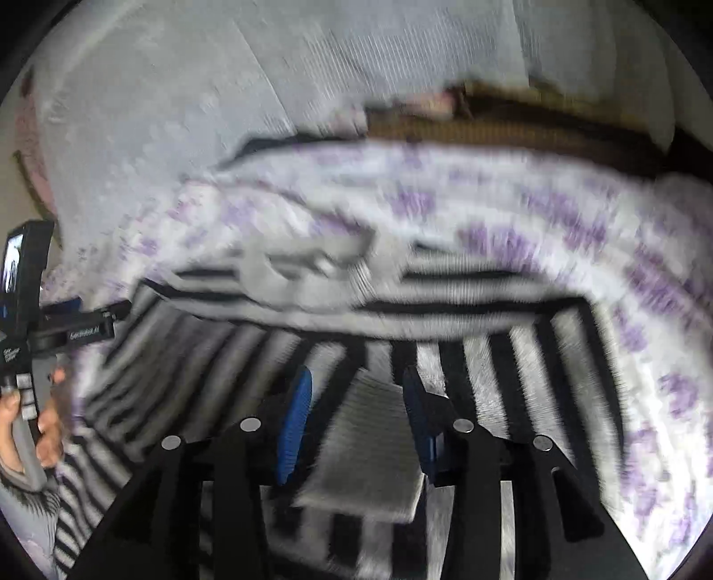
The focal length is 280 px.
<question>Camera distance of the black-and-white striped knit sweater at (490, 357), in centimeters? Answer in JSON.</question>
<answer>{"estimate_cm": 13}</answer>
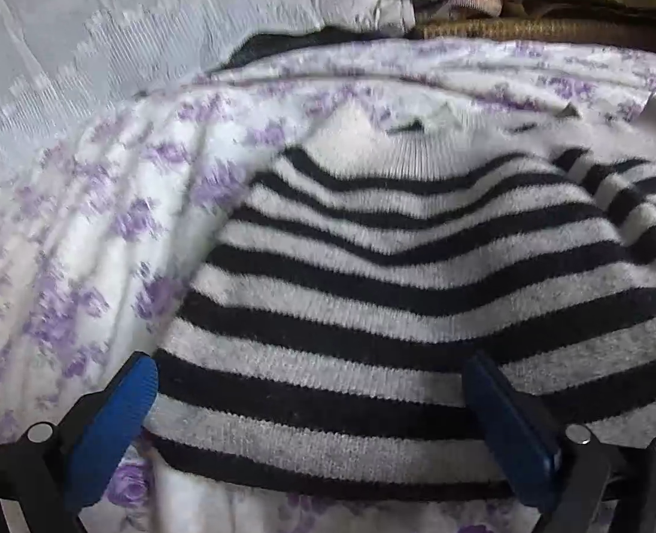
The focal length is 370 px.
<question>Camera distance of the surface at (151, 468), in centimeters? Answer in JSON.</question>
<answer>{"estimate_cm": 12}</answer>
